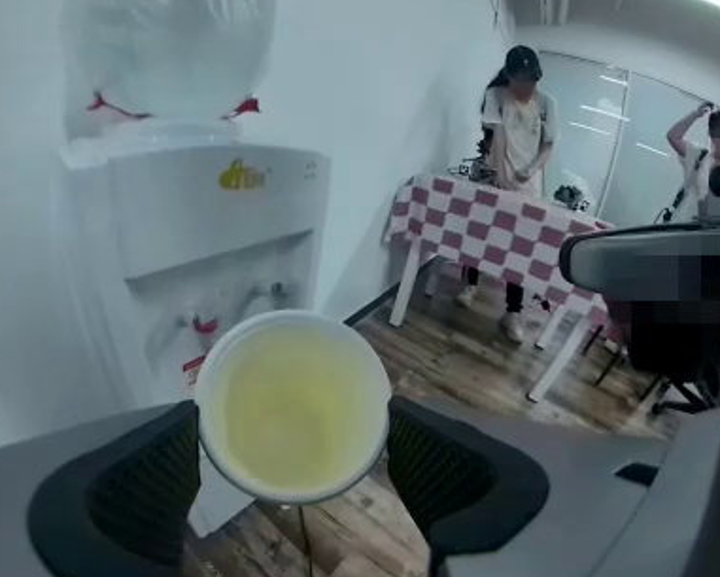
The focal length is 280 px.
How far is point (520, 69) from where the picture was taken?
43.12 inches

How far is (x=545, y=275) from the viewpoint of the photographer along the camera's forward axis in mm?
970

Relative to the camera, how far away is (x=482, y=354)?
1.385m

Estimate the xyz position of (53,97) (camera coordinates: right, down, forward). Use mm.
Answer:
(-381, -249, 185)

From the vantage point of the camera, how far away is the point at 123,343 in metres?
0.199

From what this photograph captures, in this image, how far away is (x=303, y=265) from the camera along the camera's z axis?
1.235 feet

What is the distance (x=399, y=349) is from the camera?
1.285 metres

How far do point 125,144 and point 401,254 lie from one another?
1.389m

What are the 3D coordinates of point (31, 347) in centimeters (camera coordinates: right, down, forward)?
(-52.4, 11.3, 27.3)

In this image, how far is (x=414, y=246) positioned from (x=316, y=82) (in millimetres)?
780

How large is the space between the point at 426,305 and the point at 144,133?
1587 mm

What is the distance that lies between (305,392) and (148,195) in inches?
7.15

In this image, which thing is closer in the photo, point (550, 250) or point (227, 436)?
point (227, 436)

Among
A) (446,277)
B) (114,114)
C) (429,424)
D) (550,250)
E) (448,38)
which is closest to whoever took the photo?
(429,424)

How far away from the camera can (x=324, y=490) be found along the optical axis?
0.252ft

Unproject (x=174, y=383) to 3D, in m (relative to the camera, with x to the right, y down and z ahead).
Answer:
(-0.213, 0.118, 0.285)

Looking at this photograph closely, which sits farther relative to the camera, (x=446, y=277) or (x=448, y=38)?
(x=446, y=277)

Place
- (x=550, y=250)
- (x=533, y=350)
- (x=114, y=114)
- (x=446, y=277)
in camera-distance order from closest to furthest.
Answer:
1. (x=114, y=114)
2. (x=550, y=250)
3. (x=533, y=350)
4. (x=446, y=277)

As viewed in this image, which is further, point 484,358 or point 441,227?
point 484,358

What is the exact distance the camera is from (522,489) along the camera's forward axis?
4.7cm

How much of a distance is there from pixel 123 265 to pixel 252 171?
140 millimetres

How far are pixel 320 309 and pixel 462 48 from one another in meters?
1.516

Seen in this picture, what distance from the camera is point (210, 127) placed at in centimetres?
25.1
